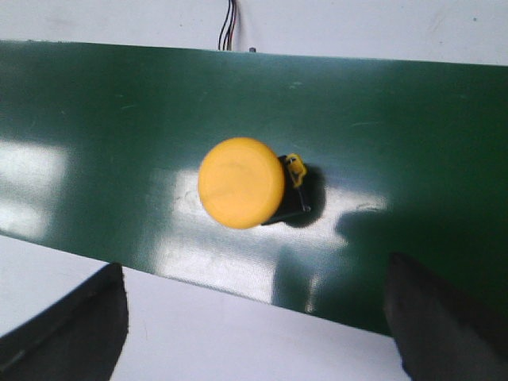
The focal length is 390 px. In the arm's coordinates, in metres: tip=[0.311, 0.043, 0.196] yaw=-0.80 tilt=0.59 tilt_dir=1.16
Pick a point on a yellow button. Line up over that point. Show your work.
Yellow button: pixel (240, 186)
Going straight down, the gripper lands at: (309, 271)
Gap right in the image ~ -0.016 m
Gap up in the image ~ 0.037 m
Image right, in the arm's axes = (cos(yaw), sin(yaw)) = (cos(-0.80), sin(-0.80)) = (0.697, -0.717)
Image up, in the arm's axes = (-sin(yaw), cos(yaw)) = (0.717, 0.697)
Move = gap right * image right + gap up * image up = -0.016 * (0.697, -0.717) + 0.037 * (0.717, 0.697) = (0.015, 0.037) m
Goal = tip + move = (0.311, 0.043) + (0.015, 0.037) = (0.326, 0.080) m
Distance to move = sqrt(0.015**2 + 0.037**2) = 0.040 m
Lined up before the move (within 0.02 m)? 0.040 >= 0.02, so no
